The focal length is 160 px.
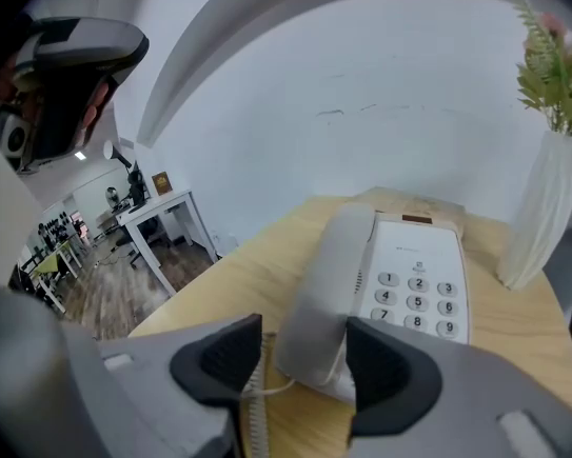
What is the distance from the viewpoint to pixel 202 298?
235 mm

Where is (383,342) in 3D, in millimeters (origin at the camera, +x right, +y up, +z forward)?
(48, -57, 59)

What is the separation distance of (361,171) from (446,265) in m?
0.366

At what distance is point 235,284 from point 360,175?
424 millimetres

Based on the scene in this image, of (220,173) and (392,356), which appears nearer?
(392,356)

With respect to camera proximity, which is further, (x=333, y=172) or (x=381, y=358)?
(x=333, y=172)

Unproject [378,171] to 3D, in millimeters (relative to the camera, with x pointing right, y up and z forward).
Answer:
(250, 163, 380)

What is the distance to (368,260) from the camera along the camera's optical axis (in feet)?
0.510

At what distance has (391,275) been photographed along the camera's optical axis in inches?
5.25

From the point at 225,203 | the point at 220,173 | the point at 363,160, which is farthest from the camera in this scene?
the point at 225,203

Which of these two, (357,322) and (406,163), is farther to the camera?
(406,163)

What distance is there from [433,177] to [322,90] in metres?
0.380

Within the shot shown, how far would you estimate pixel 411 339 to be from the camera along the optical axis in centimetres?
5.5

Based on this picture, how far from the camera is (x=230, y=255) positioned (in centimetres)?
32.6

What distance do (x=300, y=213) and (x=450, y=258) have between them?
35.7 cm

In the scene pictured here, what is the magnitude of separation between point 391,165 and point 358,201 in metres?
0.171

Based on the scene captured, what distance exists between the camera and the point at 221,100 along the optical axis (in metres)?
0.599

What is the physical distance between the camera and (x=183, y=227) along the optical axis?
6.307ft

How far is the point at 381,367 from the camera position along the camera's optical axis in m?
0.055

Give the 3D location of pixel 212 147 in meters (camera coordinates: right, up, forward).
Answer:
(-0.410, 0.446, 0.801)

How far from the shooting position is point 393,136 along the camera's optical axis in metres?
0.317

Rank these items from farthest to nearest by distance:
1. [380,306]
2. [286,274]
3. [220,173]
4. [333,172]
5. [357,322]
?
[220,173] → [333,172] → [286,274] → [380,306] → [357,322]
